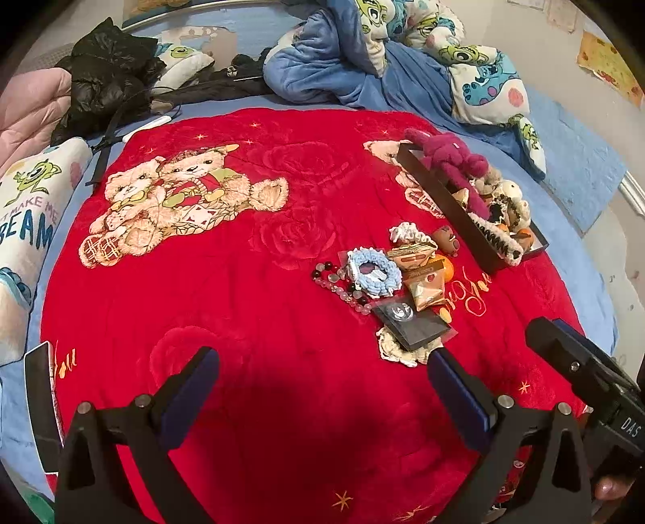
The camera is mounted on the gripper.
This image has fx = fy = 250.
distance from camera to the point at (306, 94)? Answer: 623 mm.
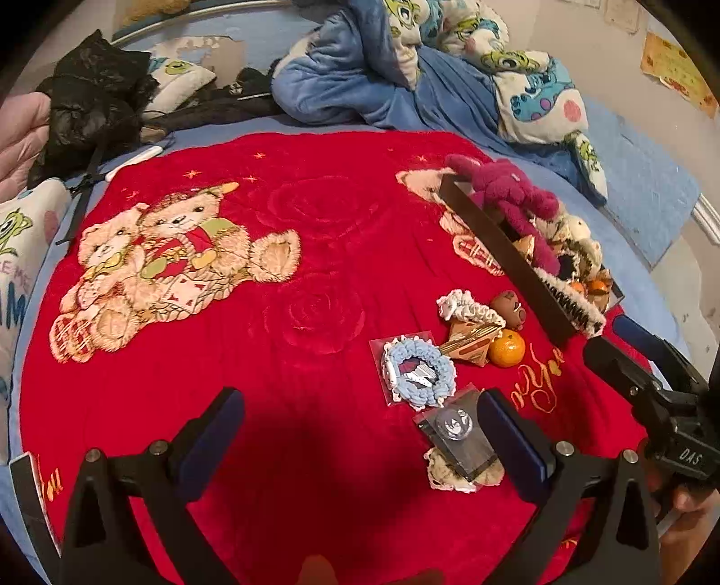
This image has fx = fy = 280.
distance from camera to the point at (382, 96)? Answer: 606 mm.
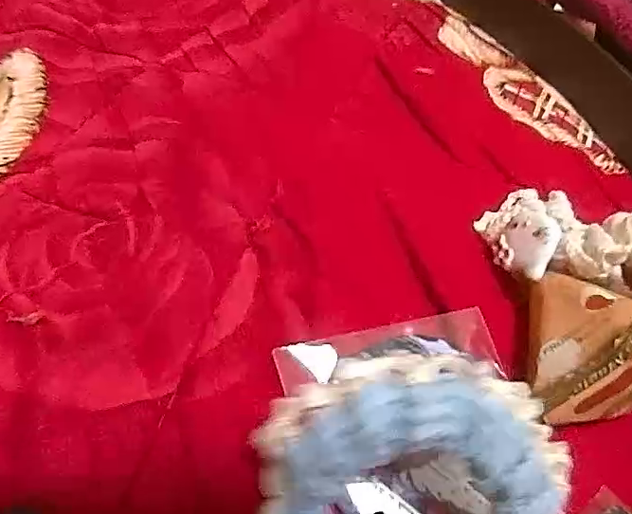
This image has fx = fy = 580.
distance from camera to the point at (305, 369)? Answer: 138 mm.
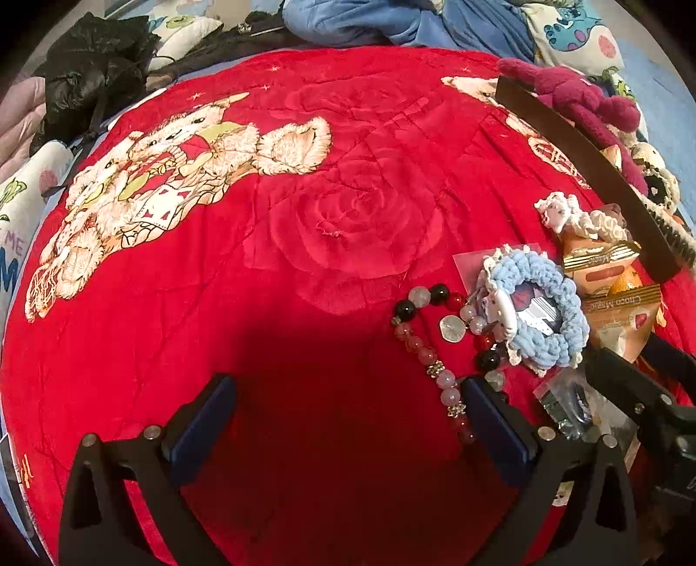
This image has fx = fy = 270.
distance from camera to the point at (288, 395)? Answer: 97 mm.
